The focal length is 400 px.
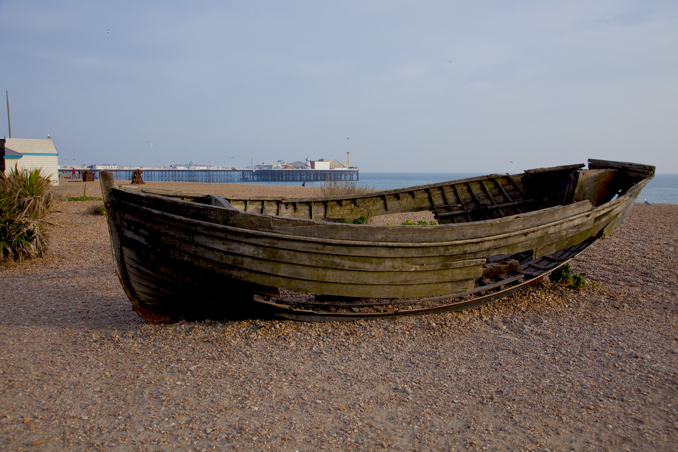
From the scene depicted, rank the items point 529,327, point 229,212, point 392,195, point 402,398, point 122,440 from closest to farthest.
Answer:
point 122,440, point 402,398, point 229,212, point 529,327, point 392,195

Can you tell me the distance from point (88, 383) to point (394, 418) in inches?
113

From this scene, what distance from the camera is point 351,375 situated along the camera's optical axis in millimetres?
4082

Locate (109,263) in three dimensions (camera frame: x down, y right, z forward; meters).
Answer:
(0.84, -5.15, 9.03)

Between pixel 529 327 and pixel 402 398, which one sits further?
pixel 529 327

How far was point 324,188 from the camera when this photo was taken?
18.7m

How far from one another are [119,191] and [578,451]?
505 cm

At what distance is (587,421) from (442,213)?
5.60 meters

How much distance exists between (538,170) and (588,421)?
256 inches

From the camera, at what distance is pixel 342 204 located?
8.02 meters

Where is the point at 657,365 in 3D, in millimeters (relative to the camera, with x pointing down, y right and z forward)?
(1441, 3276, 4152)

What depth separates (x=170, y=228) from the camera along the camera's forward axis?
176 inches

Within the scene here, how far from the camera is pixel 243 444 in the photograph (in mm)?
2984

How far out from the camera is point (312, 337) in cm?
492

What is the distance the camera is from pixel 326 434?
310 cm

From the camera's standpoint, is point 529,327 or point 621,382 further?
point 529,327

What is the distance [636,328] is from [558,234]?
156 centimetres

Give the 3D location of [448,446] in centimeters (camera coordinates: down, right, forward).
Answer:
(162, 80, 295)

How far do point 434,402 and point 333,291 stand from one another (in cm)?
170

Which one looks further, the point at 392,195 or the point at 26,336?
the point at 392,195

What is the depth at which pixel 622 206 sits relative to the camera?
22.7ft

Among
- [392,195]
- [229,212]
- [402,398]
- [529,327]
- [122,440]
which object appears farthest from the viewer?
[392,195]

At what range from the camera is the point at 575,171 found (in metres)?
7.61
